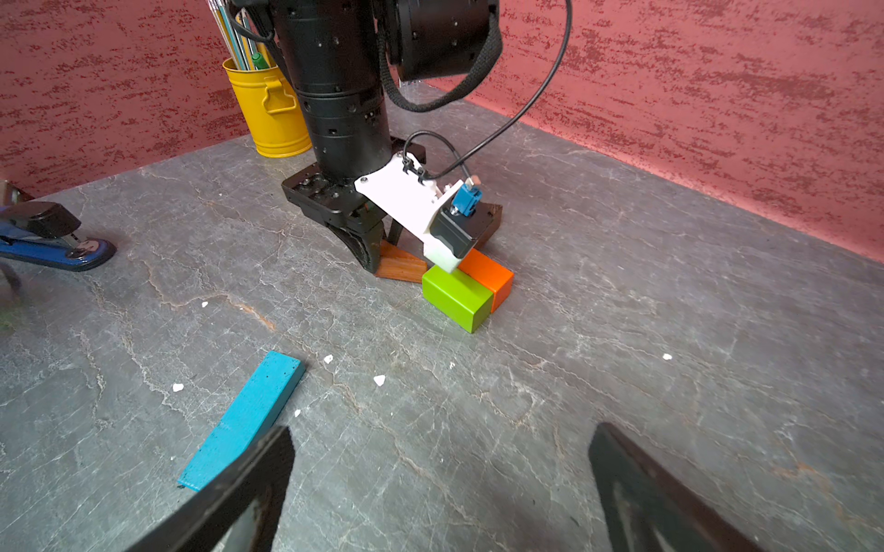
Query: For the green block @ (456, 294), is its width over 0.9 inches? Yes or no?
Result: yes
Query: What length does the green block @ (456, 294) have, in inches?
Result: 2.6 inches
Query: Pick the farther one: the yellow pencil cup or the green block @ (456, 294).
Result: the yellow pencil cup
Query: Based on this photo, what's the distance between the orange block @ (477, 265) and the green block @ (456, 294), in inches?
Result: 1.5 inches
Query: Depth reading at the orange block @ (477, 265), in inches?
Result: 11.5 inches
